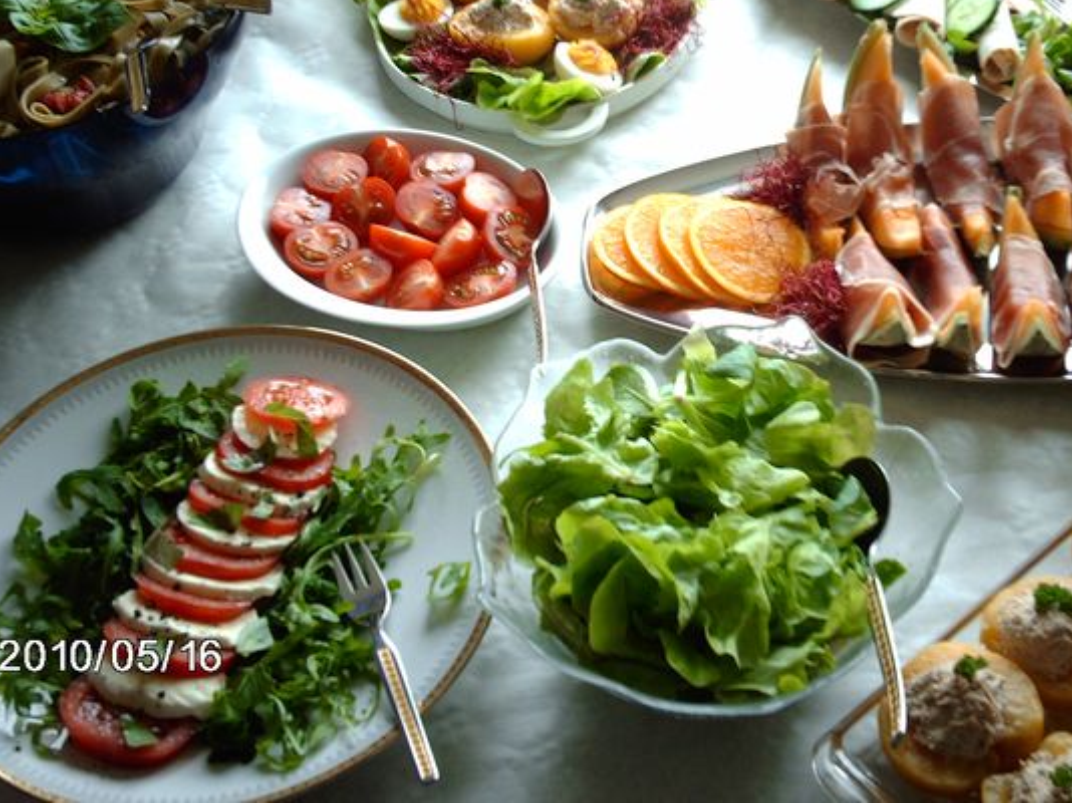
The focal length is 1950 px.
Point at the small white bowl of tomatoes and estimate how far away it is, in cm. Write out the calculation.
Pixel: (396, 227)
Endpoints: (239, 215), (553, 239)
Apparent size = √((553 − 239)² + (239 − 215)²) = 315 px
True size ≈ 19.8 cm
Depth = focal length × true size / apparent size = 1950 × 19.8 / 315 = 122.6 cm
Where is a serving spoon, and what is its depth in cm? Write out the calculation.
Pixel: (878, 593)
Endpoints: (866, 458), (898, 745)
Apparent size = √((898 − 866)² + (745 − 458)²) = 289 px
True size ≈ 13.9 cm
Depth = focal length × true size / apparent size = 1950 × 13.9 / 289 = 93.8 cm
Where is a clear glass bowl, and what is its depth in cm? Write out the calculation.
Pixel: (850, 384)
Endpoints: (476, 549), (942, 472)
Apparent size = √((942 − 476)² + (549 − 472)²) = 472 px
True size ≈ 24.2 cm
Depth = focal length × true size / apparent size = 1950 × 24.2 / 472 = 100.0 cm
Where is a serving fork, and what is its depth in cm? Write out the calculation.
Pixel: (390, 663)
Endpoints: (346, 543), (432, 781)
Apparent size = √((432 − 346)² + (781 − 543)²) = 253 px
True size ≈ 13.0 cm
Depth = focal length × true size / apparent size = 1950 × 13.0 / 253 = 100.2 cm
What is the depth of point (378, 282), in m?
1.205
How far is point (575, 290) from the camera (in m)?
1.230
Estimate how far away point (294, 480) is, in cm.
104.3
